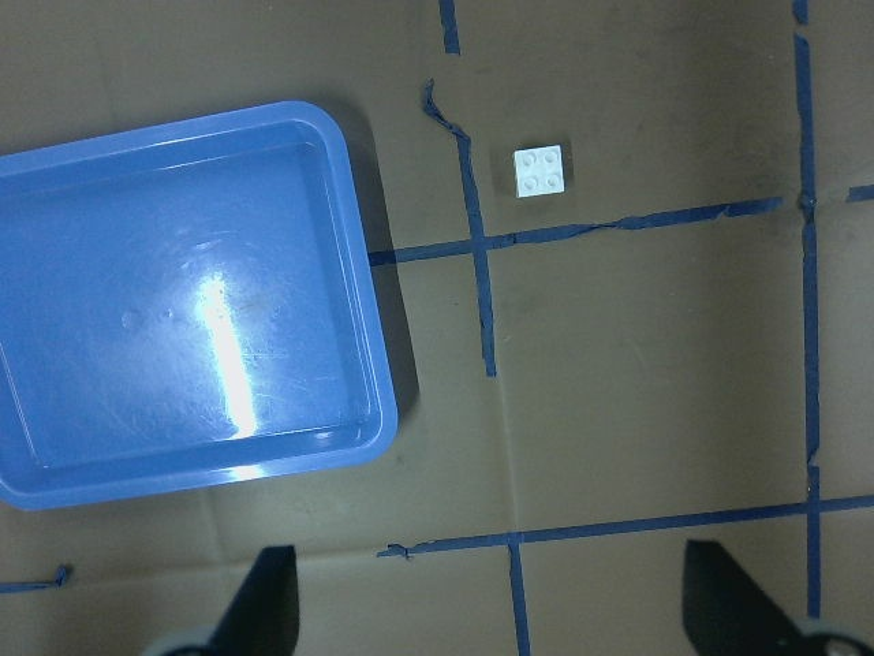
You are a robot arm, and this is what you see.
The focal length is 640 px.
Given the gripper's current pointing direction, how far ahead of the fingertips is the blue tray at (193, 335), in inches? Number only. 13.2
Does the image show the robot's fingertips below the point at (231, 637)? no
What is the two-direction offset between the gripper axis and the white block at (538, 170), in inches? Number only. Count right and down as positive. [2.2, -5.3]
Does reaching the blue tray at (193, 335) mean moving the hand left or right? left
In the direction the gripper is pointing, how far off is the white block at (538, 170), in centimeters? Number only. 29.2
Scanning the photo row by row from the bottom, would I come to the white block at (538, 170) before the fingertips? no
